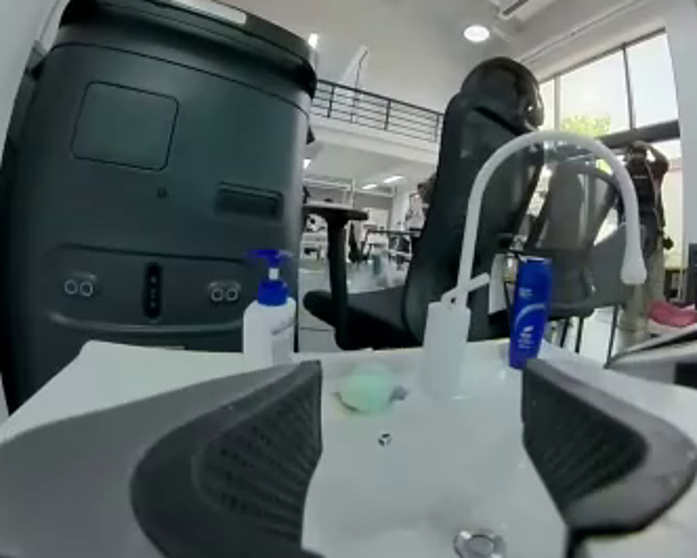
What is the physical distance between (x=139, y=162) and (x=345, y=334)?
61.8 centimetres

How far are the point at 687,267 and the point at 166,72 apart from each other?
4732 millimetres

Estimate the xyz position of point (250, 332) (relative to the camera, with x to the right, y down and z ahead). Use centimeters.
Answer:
(-9.6, 5.4, 32.3)

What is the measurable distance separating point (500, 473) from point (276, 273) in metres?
0.281

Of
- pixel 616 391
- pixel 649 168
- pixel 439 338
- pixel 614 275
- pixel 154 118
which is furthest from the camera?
pixel 649 168

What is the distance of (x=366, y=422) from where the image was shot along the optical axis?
0.332 meters

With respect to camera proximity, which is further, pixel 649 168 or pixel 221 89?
pixel 649 168

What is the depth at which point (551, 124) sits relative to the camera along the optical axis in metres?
5.112

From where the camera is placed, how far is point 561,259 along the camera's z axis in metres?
1.083

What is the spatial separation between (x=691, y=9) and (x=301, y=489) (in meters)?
6.341

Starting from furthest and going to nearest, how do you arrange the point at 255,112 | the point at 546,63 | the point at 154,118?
the point at 546,63 > the point at 255,112 > the point at 154,118

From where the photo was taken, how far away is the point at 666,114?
283.2cm

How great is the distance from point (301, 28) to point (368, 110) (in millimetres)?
2081

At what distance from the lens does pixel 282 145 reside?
1.932ft

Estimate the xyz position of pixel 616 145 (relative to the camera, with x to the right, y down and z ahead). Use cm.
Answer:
(450.8, -212.6, 381.5)

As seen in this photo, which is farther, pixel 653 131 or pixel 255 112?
pixel 653 131

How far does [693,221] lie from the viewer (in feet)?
8.658

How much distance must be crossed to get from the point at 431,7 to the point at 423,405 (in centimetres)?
684.0

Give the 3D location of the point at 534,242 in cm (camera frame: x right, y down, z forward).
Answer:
(64.2, -10.9, 97.6)

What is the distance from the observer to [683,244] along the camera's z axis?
9.293ft

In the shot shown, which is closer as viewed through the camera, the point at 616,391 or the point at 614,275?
the point at 616,391

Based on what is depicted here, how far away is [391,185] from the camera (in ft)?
20.739

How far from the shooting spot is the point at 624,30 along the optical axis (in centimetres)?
285.0
